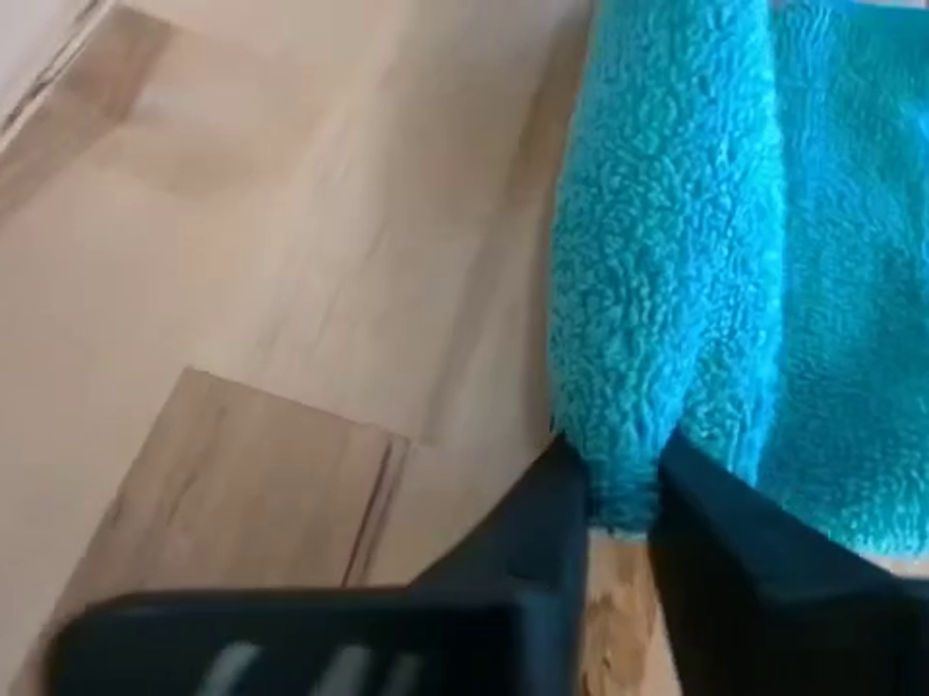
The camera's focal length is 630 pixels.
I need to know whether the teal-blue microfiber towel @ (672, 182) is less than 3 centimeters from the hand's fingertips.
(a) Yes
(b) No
b
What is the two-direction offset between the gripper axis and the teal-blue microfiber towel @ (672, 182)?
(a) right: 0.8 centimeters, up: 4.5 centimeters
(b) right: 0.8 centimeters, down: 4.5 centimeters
a
